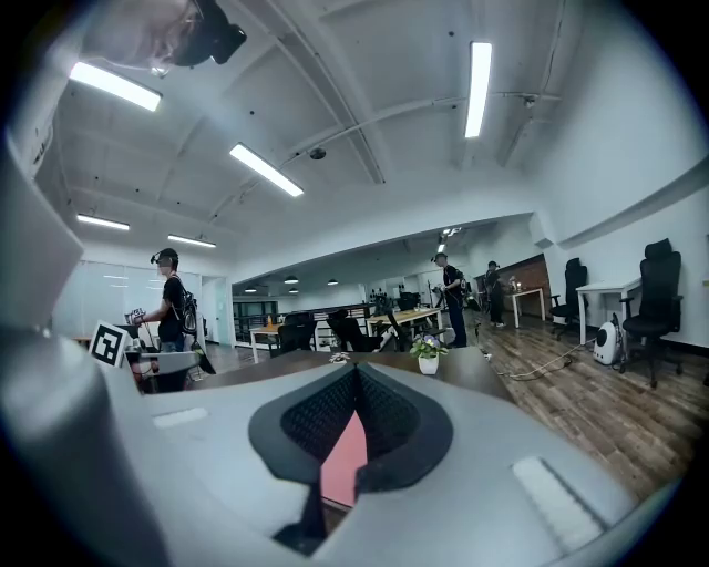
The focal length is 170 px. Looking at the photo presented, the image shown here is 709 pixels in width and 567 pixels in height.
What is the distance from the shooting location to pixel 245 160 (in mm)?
1467

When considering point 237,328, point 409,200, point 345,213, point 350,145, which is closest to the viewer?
point 350,145

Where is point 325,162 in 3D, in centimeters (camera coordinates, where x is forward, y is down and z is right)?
(250.3, -205.3, -53.6)

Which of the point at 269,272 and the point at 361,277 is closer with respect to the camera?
the point at 269,272

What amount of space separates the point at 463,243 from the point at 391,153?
3669mm

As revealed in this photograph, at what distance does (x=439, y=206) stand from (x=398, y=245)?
2180mm

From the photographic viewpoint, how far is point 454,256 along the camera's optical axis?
4.756 meters

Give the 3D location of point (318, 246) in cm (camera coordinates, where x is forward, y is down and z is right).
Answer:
(359.1, -75.6, -83.3)

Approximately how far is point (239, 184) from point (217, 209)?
3.916 ft

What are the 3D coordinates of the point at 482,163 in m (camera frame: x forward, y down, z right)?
(2.294, -2.217, 2.388)

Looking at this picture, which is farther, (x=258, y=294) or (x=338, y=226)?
(x=258, y=294)

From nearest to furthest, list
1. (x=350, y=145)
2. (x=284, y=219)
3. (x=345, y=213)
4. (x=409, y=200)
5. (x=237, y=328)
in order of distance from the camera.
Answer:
(x=350, y=145)
(x=409, y=200)
(x=345, y=213)
(x=284, y=219)
(x=237, y=328)

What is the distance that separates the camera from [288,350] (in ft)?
6.530

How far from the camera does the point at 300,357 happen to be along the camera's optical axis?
1.000 meters

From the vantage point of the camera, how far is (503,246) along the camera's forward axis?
3423 millimetres

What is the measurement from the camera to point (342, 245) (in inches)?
131.80

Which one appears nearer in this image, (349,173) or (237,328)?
(349,173)

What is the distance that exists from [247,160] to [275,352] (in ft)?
8.046

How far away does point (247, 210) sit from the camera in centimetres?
351.2

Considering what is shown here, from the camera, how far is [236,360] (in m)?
3.231

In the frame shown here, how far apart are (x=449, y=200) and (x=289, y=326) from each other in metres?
3.205

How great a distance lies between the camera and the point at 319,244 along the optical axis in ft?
11.741

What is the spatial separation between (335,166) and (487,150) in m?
2.790
